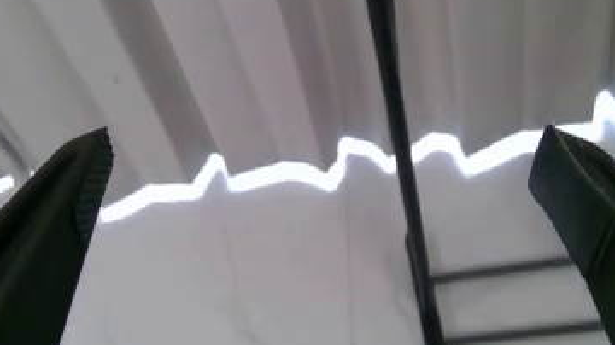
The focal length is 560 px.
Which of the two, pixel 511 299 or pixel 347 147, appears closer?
pixel 511 299

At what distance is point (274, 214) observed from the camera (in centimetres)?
129.6

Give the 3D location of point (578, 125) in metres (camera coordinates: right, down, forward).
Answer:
(0.597, -0.104, 1.259)

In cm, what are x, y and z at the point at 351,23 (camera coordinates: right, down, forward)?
(8.5, -29.8, 111.1)

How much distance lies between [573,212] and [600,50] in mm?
1072

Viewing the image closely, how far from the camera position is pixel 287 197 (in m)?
1.318

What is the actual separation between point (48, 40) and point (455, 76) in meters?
0.834

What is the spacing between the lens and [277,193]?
1.332 meters

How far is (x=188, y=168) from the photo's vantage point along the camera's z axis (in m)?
1.342

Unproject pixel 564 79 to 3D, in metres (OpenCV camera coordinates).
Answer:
(0.531, -0.193, 1.174)

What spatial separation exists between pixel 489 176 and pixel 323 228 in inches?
15.22

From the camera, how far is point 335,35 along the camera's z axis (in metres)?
1.137

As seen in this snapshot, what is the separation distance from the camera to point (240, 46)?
1.115m

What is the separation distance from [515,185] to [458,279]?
26.4 cm

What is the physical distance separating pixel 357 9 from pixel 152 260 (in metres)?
0.725

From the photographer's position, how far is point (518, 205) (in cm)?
120.2

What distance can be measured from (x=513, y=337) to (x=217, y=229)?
2.177ft

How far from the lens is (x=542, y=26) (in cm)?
109.9

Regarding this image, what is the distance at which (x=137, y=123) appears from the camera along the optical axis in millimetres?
1225
